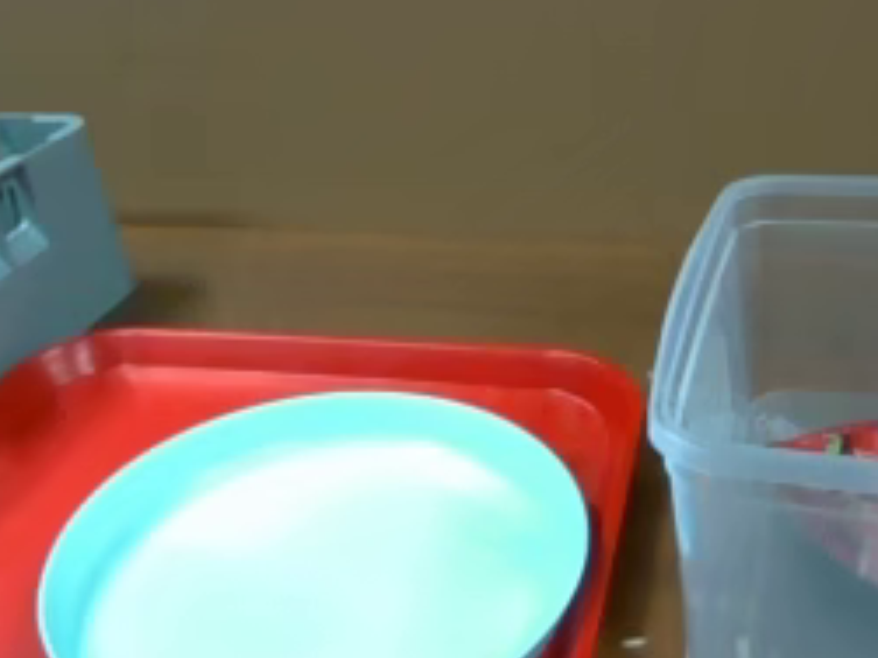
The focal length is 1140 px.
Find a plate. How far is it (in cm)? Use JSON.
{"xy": [309, 575], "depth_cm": 39.5}
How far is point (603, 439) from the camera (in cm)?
45.4
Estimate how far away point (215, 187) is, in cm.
71.2
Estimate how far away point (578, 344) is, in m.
0.530
